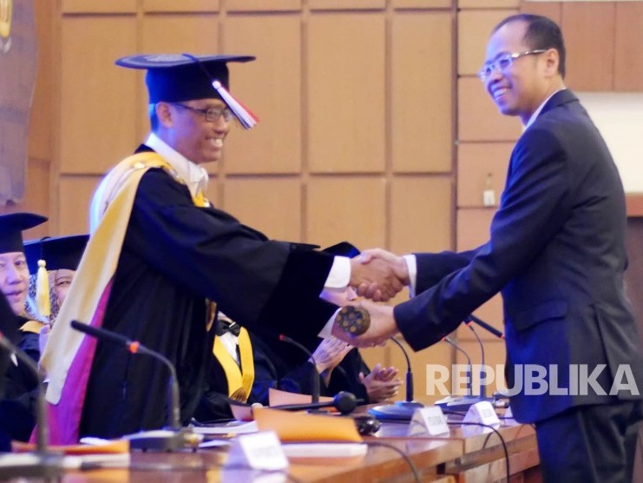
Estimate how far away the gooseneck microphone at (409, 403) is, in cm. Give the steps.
Opposite edges: (401, 343), (376, 419)
True span across the view ≈ 26.6 cm
Apparent span = √((401 - 376)² + (419 - 343)²) = 80 px
Focal length ≈ 2270 px
Depth = focal length × true span / apparent span = 2270 × 26.6 / 80 = 754.8 cm
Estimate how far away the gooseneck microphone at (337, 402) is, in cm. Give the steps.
Opposite edges: (271, 408), (350, 393)
True span across the view ≈ 22.3 cm
Apparent span = √((350 - 271)² + (408 - 393)²) = 80 px
Depth = focal length × true span / apparent span = 2270 × 22.3 / 80 = 632.8 cm
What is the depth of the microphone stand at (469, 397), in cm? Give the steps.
Opposite edges: (472, 314), (459, 412)
True span across the view ≈ 38.0 cm
Apparent span = √((472 - 459)² + (412 - 314)²) = 99 px
Depth = focal length × true span / apparent span = 2270 × 38.0 / 99 = 871.3 cm
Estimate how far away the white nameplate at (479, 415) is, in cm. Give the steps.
Opposite edges: (464, 416), (500, 422)
True span across the view ≈ 12.3 cm
Apparent span = √((500 - 464)² + (422 - 416)²) = 36 px
Depth = focal length × true span / apparent span = 2270 × 12.3 / 36 = 775.6 cm
